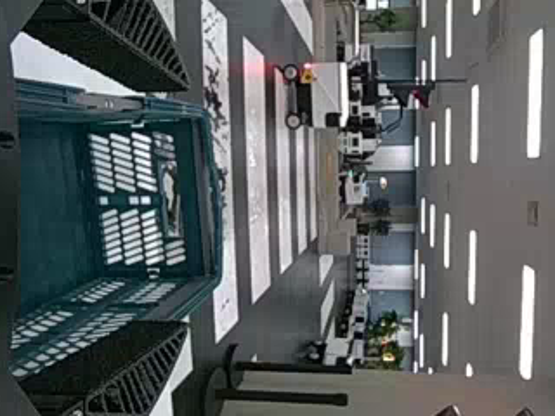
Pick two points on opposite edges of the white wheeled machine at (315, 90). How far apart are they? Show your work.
True size ≈ 71.8 cm
Edge pixels: (315, 62), (317, 127)
Apparent size = √((317 − 315)² + (127 − 62)²) = 65 px
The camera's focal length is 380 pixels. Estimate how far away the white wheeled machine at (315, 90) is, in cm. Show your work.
Distance = focal length × true size ÷ apparent size = 380 × 71.8 ÷ 65 = 419.8 cm
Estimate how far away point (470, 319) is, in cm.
647.5
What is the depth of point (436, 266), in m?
10.110
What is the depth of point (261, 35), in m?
3.512
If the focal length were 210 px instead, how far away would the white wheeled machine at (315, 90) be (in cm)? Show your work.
Distance = focal length × true size ÷ apparent size = 210 × 71.8 ÷ 65 = 232.0 cm
